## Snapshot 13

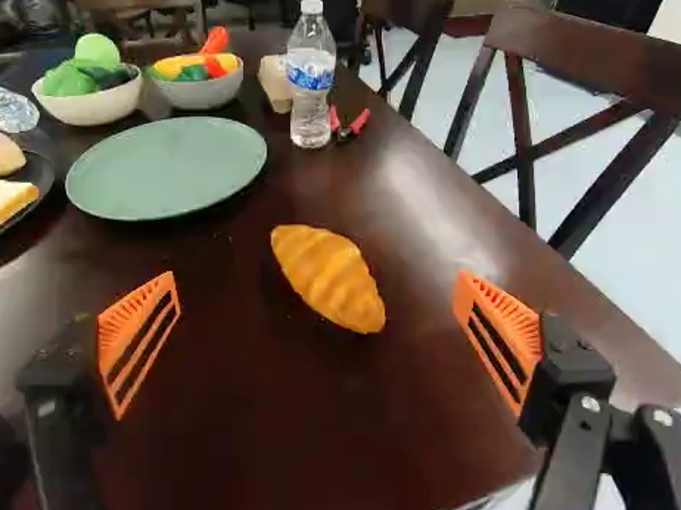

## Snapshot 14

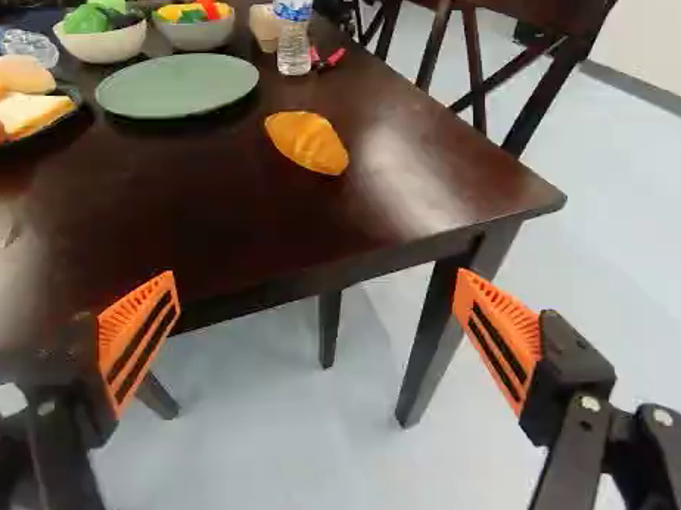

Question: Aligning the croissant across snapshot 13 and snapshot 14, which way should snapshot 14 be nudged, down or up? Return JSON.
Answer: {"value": "down"}

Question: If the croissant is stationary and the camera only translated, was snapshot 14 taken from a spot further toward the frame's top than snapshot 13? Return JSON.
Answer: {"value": "no"}

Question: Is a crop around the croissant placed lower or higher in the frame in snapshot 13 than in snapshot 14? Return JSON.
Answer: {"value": "lower"}

